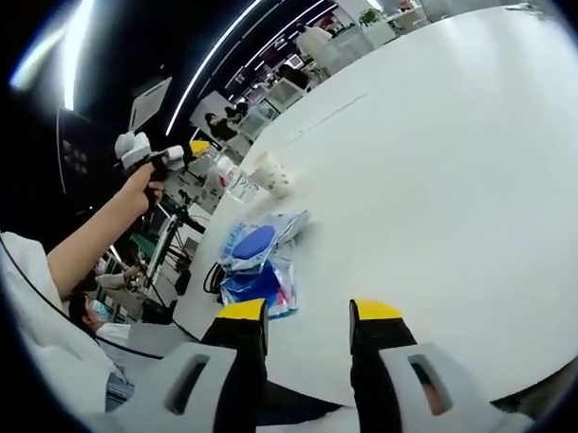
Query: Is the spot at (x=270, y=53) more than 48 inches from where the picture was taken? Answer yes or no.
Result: yes
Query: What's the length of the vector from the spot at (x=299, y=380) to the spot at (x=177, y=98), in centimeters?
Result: 508.1 centimeters
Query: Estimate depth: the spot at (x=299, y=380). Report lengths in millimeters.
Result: 148 millimeters
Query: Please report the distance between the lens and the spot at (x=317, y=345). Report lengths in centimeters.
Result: 16.3 centimeters
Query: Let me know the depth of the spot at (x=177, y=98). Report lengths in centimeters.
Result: 345.8 centimeters
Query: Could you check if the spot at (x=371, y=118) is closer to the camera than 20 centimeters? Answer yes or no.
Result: no
